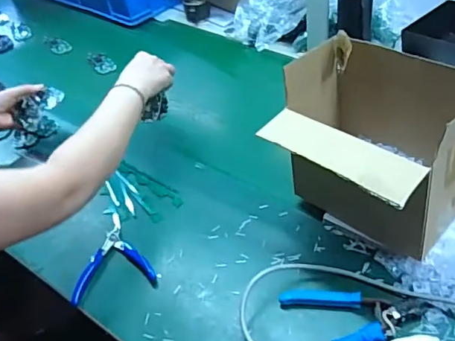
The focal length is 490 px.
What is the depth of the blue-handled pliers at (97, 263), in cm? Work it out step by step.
Opposite edges: (70, 298), (157, 276)
Physical size parallel to the image plane ≈ 12.9 cm
Apparent size = √((157 - 70)² + (298 - 276)²) = 90 px
Depth = focal length · physical size / apparent size = 490 · 12.9 / 90 = 70.2 cm
